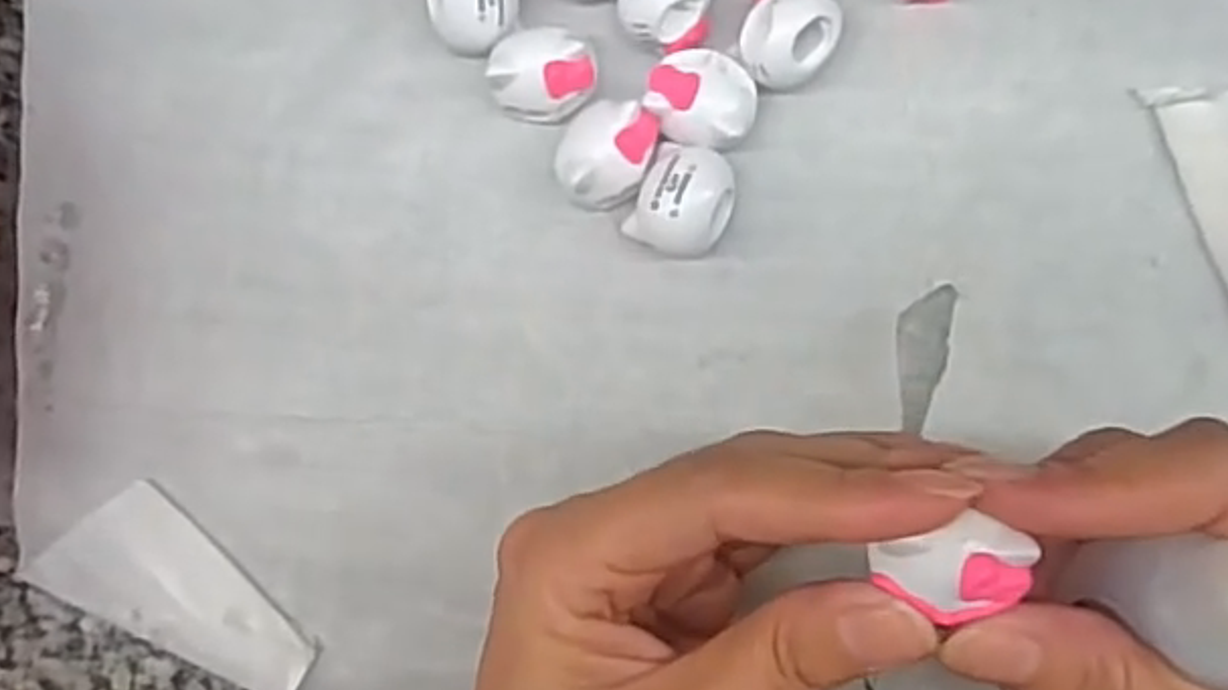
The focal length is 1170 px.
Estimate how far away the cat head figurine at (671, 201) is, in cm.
27.2
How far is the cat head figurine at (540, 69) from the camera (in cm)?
27.5
